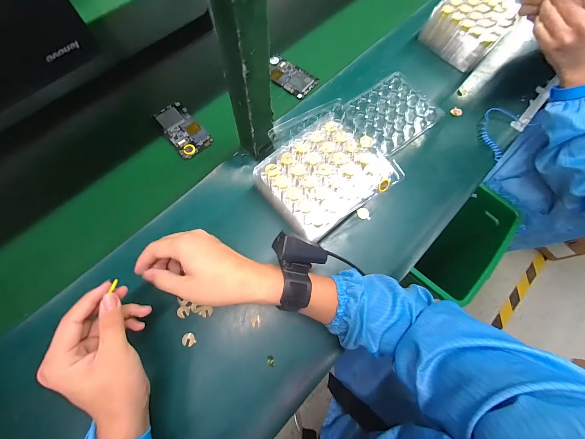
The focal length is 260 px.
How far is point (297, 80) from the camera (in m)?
0.551
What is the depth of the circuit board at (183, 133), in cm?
50.2
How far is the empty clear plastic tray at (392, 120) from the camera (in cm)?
52.5
